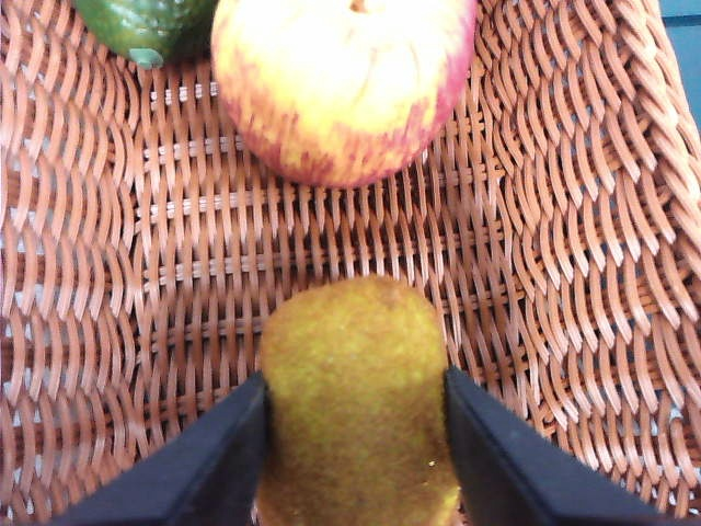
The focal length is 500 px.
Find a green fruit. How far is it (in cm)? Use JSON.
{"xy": [148, 21], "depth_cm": 14.5}
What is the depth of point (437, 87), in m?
0.12
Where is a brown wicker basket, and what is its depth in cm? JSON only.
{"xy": [570, 219], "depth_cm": 15.6}
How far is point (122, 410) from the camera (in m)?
0.15
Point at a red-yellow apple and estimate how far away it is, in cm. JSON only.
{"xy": [345, 77], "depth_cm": 11.5}
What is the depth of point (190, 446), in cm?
8.6
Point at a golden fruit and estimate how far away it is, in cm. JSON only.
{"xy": [356, 406], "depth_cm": 10.9}
